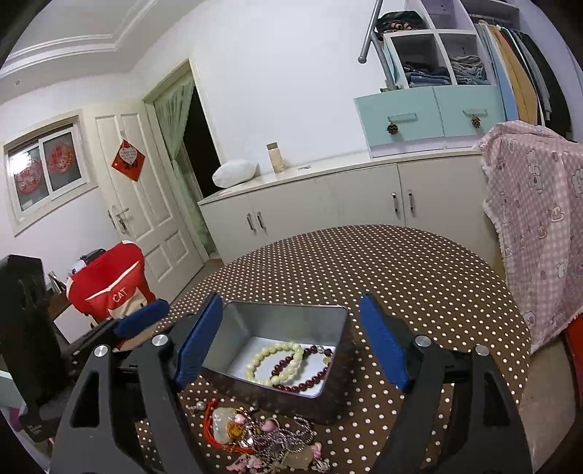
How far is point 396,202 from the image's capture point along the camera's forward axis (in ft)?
2.87

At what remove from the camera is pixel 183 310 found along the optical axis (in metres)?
0.38

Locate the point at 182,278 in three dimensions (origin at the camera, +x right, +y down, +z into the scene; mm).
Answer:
(-1061, 395, 1991)

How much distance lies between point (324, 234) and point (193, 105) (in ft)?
6.75

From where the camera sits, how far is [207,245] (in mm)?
2442

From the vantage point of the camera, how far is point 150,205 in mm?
1745

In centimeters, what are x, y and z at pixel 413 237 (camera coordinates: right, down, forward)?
(22.3, -0.1, 36.8)

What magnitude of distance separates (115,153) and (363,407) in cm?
213.4

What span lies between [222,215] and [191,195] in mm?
1295

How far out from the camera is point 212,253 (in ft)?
8.18

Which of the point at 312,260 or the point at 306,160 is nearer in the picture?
the point at 312,260

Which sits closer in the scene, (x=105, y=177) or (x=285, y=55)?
(x=285, y=55)

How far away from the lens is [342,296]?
0.30 meters

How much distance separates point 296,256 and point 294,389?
11.16 inches

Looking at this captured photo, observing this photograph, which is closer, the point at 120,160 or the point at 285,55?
the point at 285,55

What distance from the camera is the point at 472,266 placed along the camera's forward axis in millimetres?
244

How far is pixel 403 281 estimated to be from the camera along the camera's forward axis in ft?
0.93

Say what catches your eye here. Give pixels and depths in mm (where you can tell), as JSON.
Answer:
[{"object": "cream bead bracelet", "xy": [269, 356]}, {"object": "pale jade pendant", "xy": [222, 416], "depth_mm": 161}, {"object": "pink checked cloth", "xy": [536, 204]}, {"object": "polka-dot table", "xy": [418, 276], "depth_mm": 276}, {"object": "red chair cover", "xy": [109, 287], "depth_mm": 746}, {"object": "dark red bead bracelet", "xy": [310, 381]}]
